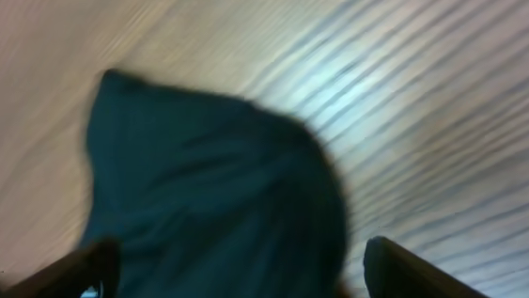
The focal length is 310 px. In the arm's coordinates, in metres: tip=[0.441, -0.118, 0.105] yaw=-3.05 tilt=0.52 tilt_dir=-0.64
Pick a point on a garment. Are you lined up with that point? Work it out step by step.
Garment: pixel (218, 205)
Going straight down, the gripper lands at: (307, 181)
Gap right in the image: about -0.063 m
Gap up in the image: about -0.024 m
Image right, in the arm's axes = (cos(yaw), sin(yaw)) = (cos(-3.05), sin(-3.05)) = (-0.996, -0.091)
Image up, in the arm's axes = (-sin(yaw), cos(yaw)) = (0.091, -0.996)
Move = gap right * image right + gap up * image up = -0.063 * (-0.996, -0.091) + (-0.024) * (0.091, -0.996) = (0.061, 0.030) m
Goal = tip + move = (0.441, -0.118) + (0.061, 0.030) = (0.502, -0.088) m
Length of the move = sqrt(0.061^2 + 0.030^2) = 0.068 m
Lined up (within 0.02 m)? 0.068 >= 0.02, so no
